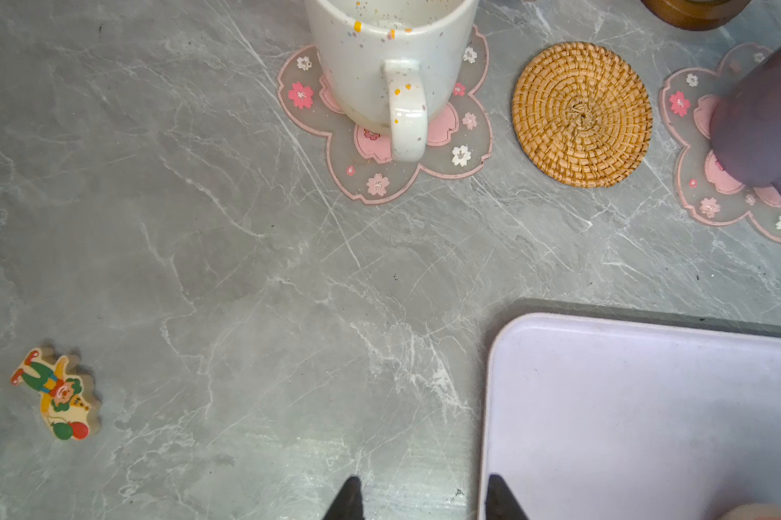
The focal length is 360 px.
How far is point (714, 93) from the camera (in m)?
0.284
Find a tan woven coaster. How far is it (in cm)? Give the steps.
Pixel: (580, 102)
Opposite edges: (582, 42), (582, 186)
Apparent size = 186 − 42 = 144 px
Actual size ≈ 10.7 cm
Depth = focal length × actual size / apparent size = 360 × 10.7 / 144 = 26.7 cm
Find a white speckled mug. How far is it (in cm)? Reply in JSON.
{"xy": [389, 32], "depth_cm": 15.6}
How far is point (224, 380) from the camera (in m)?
0.224
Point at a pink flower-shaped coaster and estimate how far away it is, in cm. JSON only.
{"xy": [371, 177], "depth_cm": 24.6}
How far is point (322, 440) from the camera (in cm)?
22.6
